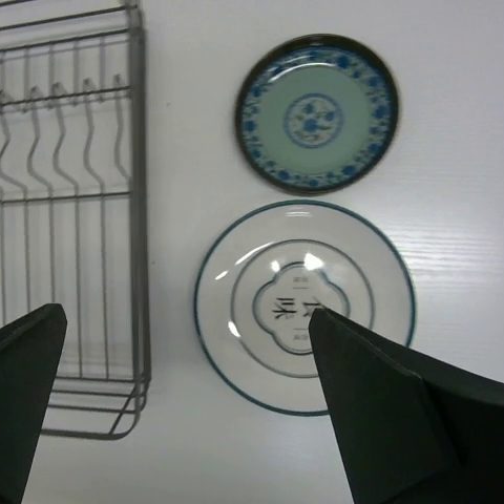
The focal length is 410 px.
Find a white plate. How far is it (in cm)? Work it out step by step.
Location: (292, 257)
Opposite edges: (217, 369), (381, 234)
Span in pixels = sqrt((381 - 217)**2 + (369 - 234)**2) = 212 px
Real span ~ 20.4 cm
Distance from the camera = focal length * real span / span in pixels = 410 * 20.4 / 212 = 39.5 cm
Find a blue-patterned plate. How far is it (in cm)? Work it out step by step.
Location: (317, 105)
Opposite edges: (242, 151), (391, 76)
Span in pixels = sqrt((391 - 242)**2 + (151 - 76)**2) = 167 px
Real span ~ 14.9 cm
Distance from the camera = focal length * real span / span in pixels = 410 * 14.9 / 167 = 36.6 cm
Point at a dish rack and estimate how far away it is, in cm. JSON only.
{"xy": [30, 163], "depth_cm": 46.5}
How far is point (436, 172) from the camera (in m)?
0.37
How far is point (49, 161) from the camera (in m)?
0.46
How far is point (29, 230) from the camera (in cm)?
46.4
